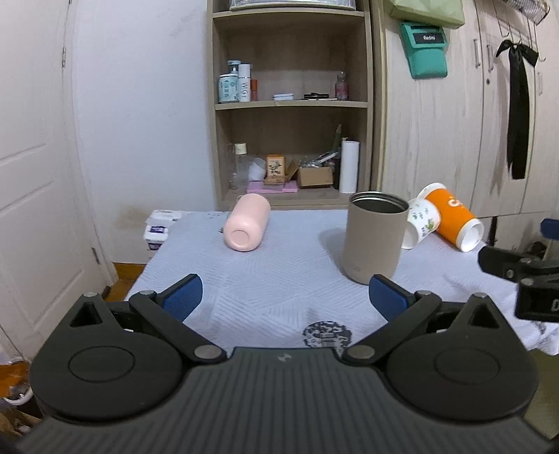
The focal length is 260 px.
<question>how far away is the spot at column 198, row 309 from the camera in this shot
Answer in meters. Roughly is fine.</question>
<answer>0.27</answer>
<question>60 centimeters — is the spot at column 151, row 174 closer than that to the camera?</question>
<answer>No</answer>
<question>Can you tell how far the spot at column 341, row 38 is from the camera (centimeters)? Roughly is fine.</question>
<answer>83</answer>
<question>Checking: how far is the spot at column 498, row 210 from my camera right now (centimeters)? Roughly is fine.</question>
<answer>76</answer>
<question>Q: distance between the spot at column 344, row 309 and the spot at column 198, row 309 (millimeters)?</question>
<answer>166</answer>
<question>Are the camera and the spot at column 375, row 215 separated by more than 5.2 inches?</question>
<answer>Yes</answer>
